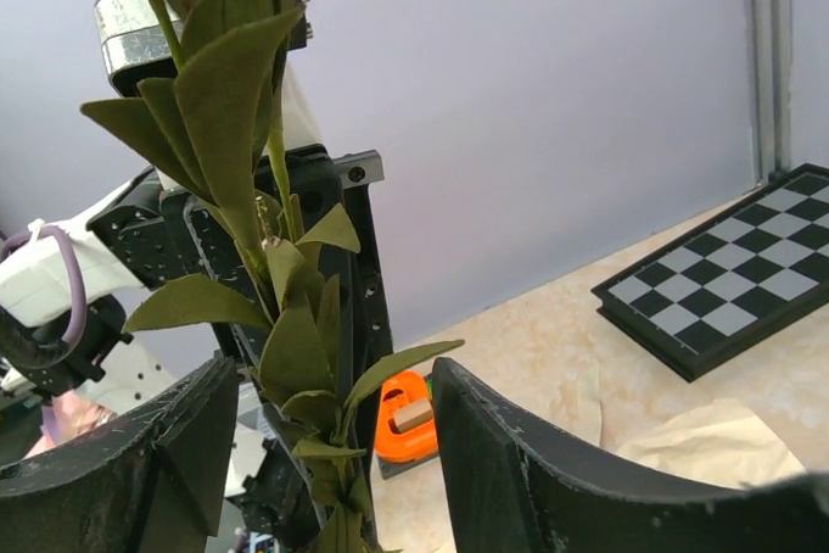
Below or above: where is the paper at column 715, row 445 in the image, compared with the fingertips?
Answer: below
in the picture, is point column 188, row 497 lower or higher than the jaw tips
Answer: lower
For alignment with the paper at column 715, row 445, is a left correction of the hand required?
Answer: nope
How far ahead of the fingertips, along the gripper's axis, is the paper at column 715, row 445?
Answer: ~10.3 cm
